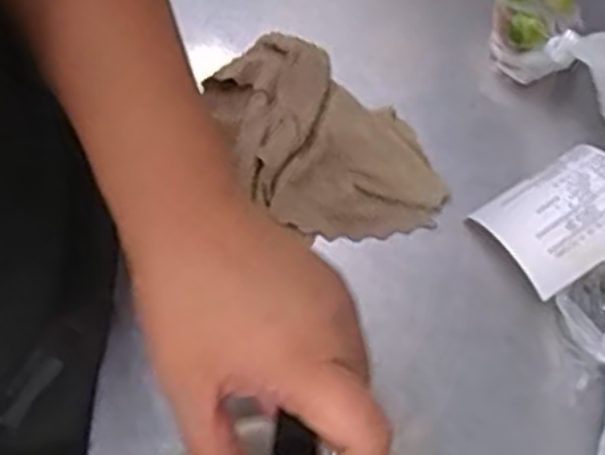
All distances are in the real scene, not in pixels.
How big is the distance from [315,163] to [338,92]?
0.152 feet

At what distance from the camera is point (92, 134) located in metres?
0.33

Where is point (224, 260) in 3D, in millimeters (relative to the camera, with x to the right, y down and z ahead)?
(-28, 11, 316)

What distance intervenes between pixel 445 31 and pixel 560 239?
164 mm

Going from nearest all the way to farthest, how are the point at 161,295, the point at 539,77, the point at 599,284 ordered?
the point at 161,295
the point at 599,284
the point at 539,77

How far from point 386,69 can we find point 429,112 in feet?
0.12

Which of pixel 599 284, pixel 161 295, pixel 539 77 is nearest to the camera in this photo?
pixel 161 295

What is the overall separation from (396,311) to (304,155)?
98 mm

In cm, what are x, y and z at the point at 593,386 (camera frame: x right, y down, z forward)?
(15.2, 8.1, 45.9)

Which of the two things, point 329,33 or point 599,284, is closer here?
point 599,284

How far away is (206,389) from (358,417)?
57mm

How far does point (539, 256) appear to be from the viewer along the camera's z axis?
0.44m

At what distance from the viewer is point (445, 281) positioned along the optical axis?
479mm

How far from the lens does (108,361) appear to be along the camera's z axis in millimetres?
475

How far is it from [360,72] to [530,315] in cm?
17.1

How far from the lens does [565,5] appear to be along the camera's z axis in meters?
0.47

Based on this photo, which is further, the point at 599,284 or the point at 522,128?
the point at 522,128

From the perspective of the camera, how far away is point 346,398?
30.2 cm

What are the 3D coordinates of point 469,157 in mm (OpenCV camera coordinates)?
(97, -42, 500)

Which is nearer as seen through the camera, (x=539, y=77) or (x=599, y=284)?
(x=599, y=284)

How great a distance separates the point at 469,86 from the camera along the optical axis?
0.52 metres

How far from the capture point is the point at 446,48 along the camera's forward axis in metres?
0.53

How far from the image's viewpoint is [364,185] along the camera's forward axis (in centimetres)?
48.0
